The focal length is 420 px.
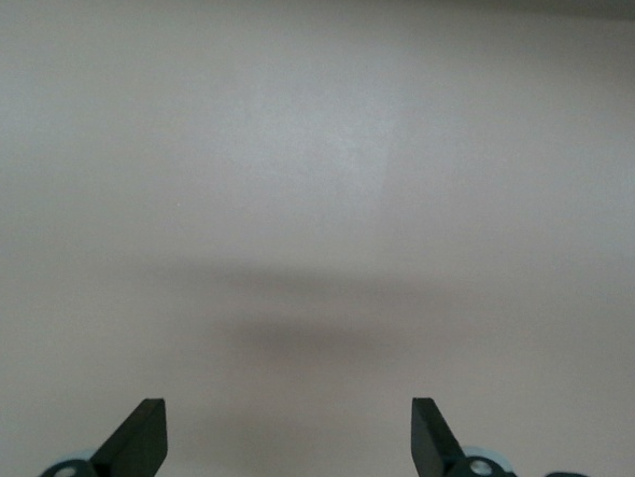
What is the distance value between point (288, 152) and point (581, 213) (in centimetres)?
40.5

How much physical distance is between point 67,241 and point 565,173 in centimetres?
68.5

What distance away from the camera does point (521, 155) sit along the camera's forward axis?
0.556m

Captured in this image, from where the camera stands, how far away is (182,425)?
599mm

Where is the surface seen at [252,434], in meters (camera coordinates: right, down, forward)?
(-0.095, 0.285, 0.597)

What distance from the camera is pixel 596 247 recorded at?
0.566 m

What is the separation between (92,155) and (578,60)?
0.654 m

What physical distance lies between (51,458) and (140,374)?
7.59 inches

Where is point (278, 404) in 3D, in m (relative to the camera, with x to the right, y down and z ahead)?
(-0.056, 0.239, 0.593)

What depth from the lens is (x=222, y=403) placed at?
594 mm

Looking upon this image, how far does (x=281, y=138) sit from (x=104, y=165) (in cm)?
24.1

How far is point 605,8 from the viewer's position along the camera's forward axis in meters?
0.538

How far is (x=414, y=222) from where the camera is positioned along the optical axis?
0.568m

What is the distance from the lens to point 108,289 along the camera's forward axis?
0.576m

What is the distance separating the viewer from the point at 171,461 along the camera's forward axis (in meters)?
0.606

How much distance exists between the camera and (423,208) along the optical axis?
56.6cm

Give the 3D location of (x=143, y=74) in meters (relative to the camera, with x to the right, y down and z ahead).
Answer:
(-0.229, -0.215, 0.551)

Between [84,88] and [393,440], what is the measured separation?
648 millimetres
